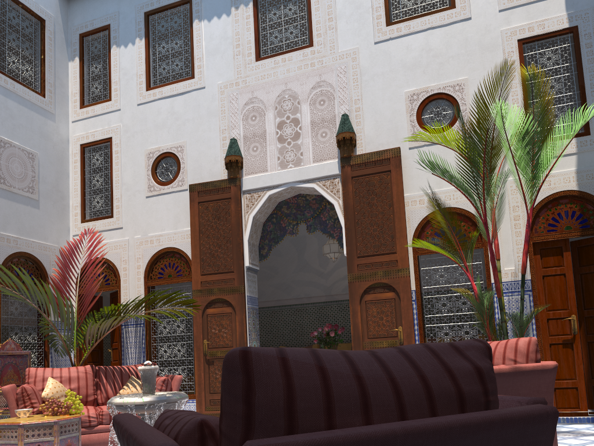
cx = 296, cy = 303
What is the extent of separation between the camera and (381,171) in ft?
15.6

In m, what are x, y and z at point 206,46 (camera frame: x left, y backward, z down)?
(1.00, -5.61, -2.84)

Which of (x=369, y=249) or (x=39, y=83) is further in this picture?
(x=39, y=83)

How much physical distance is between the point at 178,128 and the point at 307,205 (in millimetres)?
1724

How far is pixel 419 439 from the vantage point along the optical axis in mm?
759

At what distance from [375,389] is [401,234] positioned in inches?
156

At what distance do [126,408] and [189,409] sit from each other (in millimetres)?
2892

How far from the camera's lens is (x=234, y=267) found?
17.0 feet

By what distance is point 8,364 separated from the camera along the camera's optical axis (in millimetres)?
5020

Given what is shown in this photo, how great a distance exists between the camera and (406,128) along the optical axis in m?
4.77

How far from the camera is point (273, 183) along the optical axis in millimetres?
5176

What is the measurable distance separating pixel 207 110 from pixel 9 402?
11.6 feet

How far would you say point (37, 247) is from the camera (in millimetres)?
5597

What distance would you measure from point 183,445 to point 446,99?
4.55 meters

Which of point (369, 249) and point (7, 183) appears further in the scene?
point (7, 183)

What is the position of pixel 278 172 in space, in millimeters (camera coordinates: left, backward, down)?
(192, -5167, -1333)

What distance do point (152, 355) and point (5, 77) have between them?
3.33 metres

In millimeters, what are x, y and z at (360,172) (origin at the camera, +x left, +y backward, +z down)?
(-602, -4816, -1236)

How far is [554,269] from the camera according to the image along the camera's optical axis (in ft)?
14.0

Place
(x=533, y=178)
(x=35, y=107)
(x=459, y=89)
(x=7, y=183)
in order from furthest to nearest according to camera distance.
1. (x=35, y=107)
2. (x=7, y=183)
3. (x=459, y=89)
4. (x=533, y=178)

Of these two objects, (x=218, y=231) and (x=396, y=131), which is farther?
(x=218, y=231)

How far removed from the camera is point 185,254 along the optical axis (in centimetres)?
549

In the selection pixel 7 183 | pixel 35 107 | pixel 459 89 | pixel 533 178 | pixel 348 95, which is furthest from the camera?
pixel 35 107
